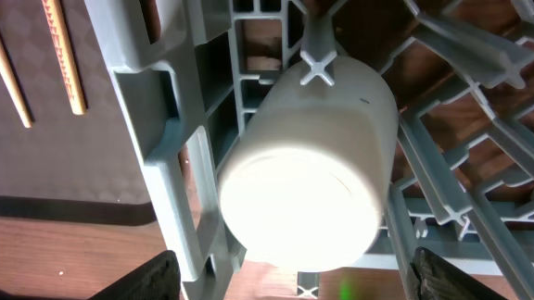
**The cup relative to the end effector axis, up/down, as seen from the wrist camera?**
In the eye-in-hand camera, the up/down gap between the gripper's aim and the cup is 3.1 cm up.

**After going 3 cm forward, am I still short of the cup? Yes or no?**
No

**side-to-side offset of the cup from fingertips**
Lining my fingers up with the cup takes a sideways move of 0.6 cm right.

